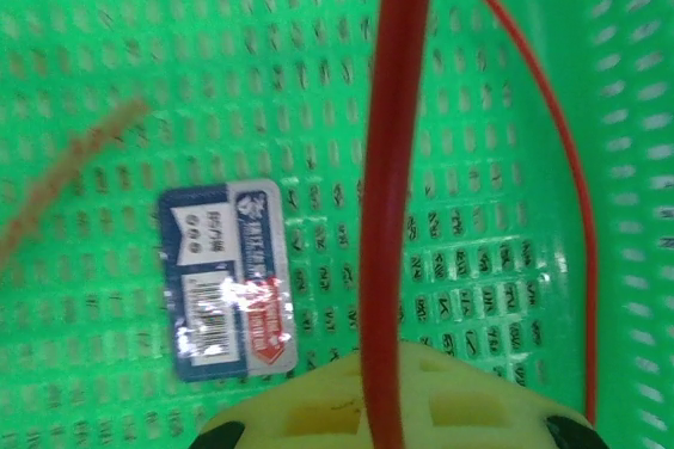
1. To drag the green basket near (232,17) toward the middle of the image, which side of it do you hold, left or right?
Right.
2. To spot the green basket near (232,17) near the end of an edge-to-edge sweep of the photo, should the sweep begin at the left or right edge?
Right.
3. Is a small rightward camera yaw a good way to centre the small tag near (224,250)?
No.
